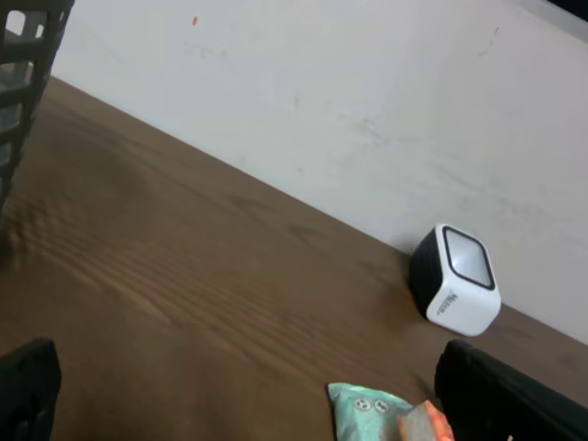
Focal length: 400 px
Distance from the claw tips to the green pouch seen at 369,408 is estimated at 244mm.
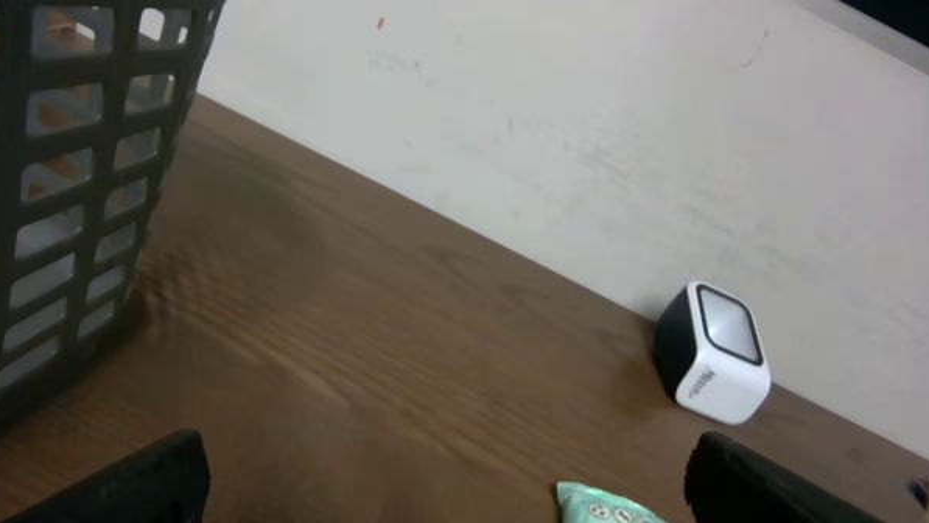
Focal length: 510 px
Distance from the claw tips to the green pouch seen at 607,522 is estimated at 243mm.
